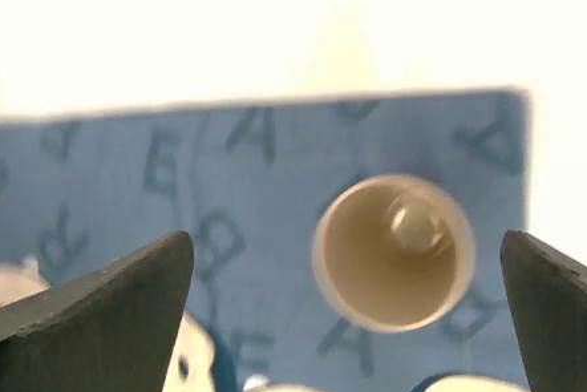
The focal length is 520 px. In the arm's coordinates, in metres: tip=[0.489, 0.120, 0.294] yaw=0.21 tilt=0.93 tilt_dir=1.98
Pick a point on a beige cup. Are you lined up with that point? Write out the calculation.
Beige cup: at (392, 239)
Spot straight below the gripper: (434, 206)
Gap right in the image ≈ -0.034 m
Gap up in the image ≈ -0.027 m
Image right, in the arm's axes = (cos(yaw), sin(yaw)) = (cos(0.21), sin(0.21)) = (0.978, 0.208)
Image up, in the arm's axes = (-sin(yaw), cos(yaw)) = (-0.208, 0.978)
Move = gap right · image right + gap up · image up = -0.034 · (0.978, 0.208) + (-0.027) · (-0.208, 0.978) = (-0.028, -0.033) m
New position = tip + move = (0.489, 0.120) + (-0.028, -0.033) = (0.461, 0.087) m
Length of the move = √((-0.028)² + (-0.033)²) = 0.043 m
Lined up (within 0.02 m)? 0.043 ≥ 0.02, so no
